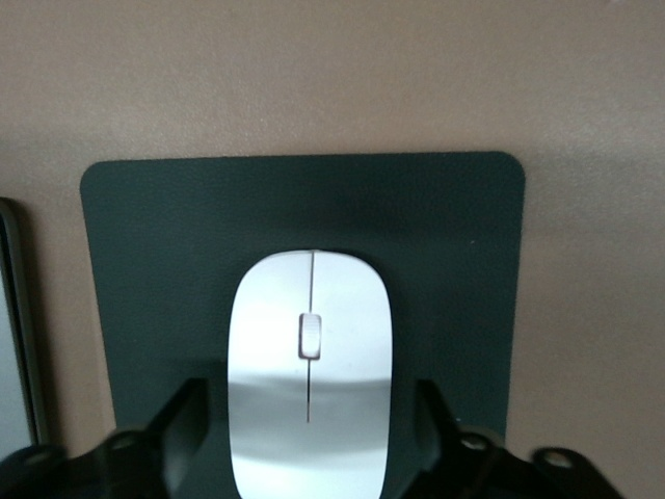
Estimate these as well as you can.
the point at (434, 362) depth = 16 cm
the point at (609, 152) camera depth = 14 cm
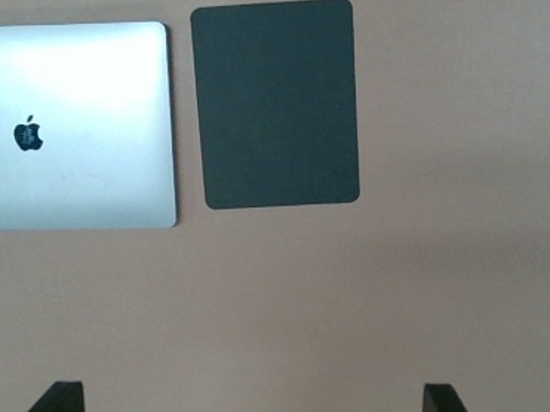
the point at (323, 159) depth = 60 cm
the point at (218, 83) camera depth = 59 cm
